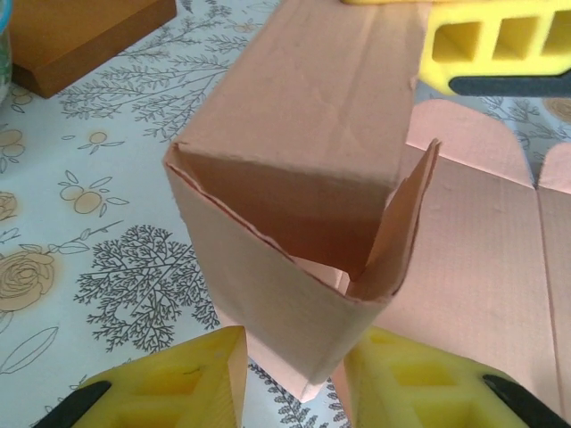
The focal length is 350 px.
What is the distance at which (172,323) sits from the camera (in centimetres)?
14.0

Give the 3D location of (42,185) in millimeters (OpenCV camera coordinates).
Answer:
(-118, -14, 165)

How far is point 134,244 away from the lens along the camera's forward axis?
0.156 metres

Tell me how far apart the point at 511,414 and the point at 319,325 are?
33 millimetres

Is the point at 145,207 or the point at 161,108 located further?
the point at 161,108

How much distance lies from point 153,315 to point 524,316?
0.554 ft

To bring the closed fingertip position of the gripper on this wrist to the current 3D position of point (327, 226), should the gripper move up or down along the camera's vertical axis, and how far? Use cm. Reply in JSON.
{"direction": "up", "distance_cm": 3.2}

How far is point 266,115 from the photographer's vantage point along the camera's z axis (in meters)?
0.060

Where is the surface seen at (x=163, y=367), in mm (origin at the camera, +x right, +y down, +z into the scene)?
(-26, 32, 72)

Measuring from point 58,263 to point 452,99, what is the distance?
0.867 ft

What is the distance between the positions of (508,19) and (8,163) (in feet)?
0.691

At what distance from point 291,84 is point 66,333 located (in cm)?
13.0

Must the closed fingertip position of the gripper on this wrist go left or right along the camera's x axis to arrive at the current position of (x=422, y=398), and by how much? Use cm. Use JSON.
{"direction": "right", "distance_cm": 2.1}

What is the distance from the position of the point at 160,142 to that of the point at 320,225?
156 mm

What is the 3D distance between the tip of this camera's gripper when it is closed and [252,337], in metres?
0.016

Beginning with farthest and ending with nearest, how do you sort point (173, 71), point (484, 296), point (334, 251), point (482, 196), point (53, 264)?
point (173, 71) → point (482, 196) → point (484, 296) → point (53, 264) → point (334, 251)

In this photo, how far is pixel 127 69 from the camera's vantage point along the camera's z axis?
0.220 metres

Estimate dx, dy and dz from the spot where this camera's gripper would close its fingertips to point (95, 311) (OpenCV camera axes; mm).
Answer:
(-79, 5, 44)

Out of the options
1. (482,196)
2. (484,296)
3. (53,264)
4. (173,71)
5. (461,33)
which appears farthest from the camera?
(173,71)

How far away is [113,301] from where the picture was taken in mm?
141

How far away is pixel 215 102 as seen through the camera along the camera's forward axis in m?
0.063

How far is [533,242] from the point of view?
0.621 ft

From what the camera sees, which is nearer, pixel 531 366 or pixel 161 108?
pixel 531 366

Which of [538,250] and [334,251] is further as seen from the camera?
[538,250]

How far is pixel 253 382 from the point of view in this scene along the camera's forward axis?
0.435ft

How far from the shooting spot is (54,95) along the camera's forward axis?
198 mm

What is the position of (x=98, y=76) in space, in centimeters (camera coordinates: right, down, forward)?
(-11.7, -8.5, 21.2)
